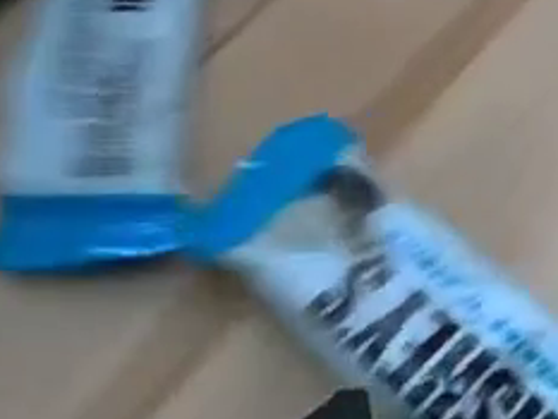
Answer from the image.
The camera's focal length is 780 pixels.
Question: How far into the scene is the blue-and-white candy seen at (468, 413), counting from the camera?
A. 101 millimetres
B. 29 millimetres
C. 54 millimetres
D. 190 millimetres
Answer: A. 101 millimetres

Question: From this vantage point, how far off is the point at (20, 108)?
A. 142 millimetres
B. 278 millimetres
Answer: A. 142 millimetres

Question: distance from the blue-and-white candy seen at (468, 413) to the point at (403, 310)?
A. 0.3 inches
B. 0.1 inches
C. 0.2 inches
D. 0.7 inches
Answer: D. 0.7 inches

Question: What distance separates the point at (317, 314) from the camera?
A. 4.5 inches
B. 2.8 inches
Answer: A. 4.5 inches

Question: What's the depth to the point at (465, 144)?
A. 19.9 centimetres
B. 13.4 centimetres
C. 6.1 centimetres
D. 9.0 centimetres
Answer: B. 13.4 centimetres

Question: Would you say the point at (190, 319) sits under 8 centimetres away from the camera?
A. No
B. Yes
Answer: A. No

